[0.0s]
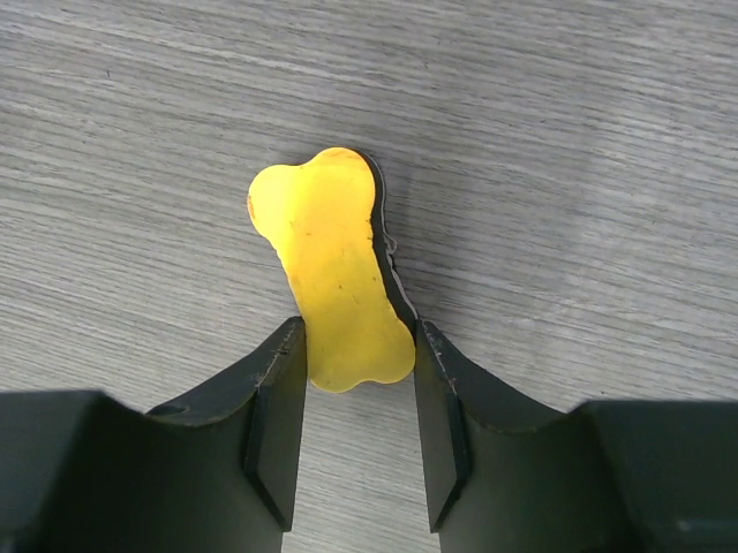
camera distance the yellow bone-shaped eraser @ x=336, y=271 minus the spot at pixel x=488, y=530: 6.4 cm.
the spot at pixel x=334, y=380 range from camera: 13.9 cm.
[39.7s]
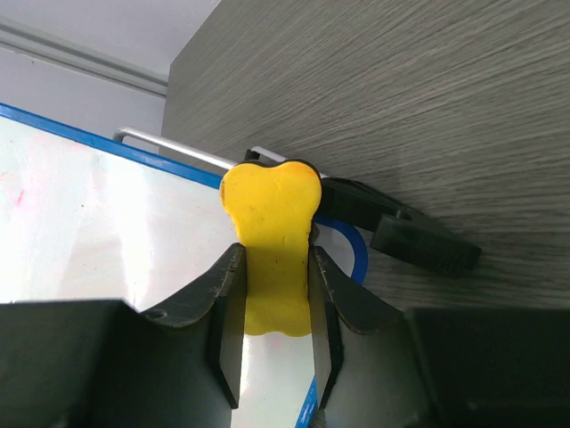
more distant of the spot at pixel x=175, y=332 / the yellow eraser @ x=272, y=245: The yellow eraser @ x=272, y=245.
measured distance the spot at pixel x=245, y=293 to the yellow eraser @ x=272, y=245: 2.1 cm.
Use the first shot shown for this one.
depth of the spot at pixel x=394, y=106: 13.8 cm.
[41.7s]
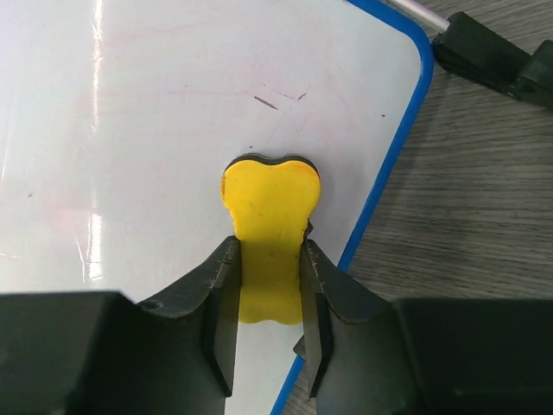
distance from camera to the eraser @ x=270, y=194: 12.9 cm.
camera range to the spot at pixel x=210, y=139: 14.5 cm.
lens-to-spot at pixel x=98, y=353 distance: 3.3 cm.
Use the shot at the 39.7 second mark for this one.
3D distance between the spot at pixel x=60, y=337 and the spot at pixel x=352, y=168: 16.8 cm.
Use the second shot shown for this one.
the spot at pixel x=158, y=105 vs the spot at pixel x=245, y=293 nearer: The spot at pixel x=245, y=293.
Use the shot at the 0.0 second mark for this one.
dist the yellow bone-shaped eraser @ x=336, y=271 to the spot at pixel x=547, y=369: 7.9 cm.
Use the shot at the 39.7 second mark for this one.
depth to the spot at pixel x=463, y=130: 13.9 cm.
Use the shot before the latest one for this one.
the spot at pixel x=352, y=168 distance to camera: 18.6 cm.
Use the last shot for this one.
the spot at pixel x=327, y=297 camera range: 8.2 cm.
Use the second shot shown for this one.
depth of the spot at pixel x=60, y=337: 3.2 cm.
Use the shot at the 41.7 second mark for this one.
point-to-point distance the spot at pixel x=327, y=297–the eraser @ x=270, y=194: 5.6 cm.
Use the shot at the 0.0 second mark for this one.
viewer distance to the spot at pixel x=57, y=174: 16.1 cm.
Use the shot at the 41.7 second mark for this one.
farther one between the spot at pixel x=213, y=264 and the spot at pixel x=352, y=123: The spot at pixel x=352, y=123.
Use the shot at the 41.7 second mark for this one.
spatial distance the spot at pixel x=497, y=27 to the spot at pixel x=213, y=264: 16.8 cm.
